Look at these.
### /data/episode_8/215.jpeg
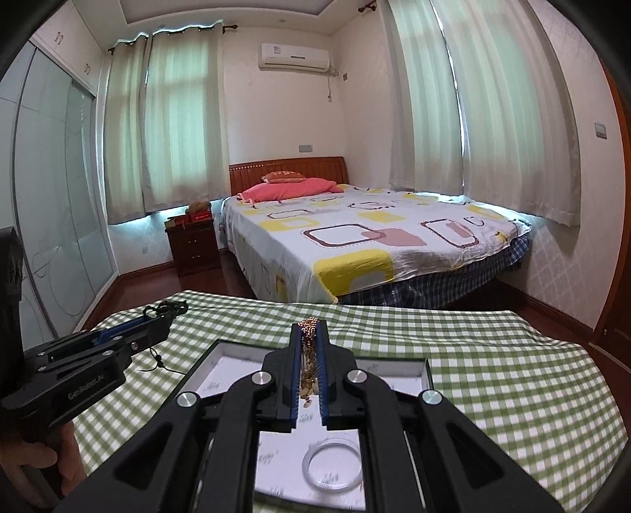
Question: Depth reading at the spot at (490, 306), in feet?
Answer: 4 feet

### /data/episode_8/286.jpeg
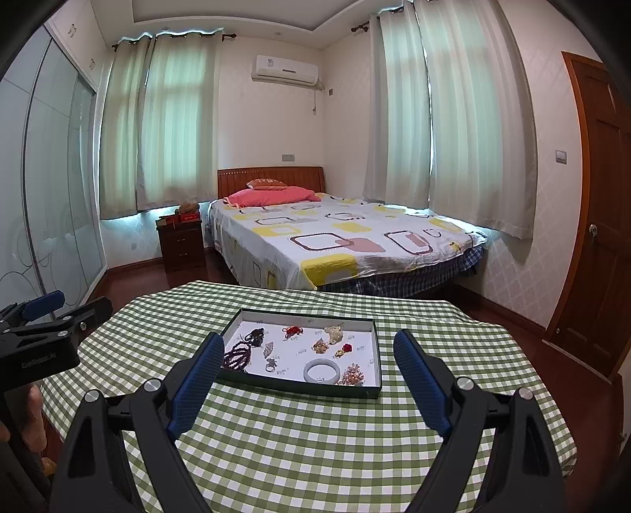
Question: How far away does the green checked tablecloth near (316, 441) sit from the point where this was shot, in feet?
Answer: 1 foot

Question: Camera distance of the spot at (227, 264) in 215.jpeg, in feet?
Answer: 7 feet

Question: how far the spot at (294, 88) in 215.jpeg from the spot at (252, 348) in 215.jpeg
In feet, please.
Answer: 10 feet

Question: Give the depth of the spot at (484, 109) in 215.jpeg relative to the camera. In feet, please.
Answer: 3 feet

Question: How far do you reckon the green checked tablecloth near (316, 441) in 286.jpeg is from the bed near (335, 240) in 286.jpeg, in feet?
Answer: 3 feet

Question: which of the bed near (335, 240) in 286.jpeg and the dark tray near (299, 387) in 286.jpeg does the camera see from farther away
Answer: The bed

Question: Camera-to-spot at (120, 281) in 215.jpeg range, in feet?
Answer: 7 feet

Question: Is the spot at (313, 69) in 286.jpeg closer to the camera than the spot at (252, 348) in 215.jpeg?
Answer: No

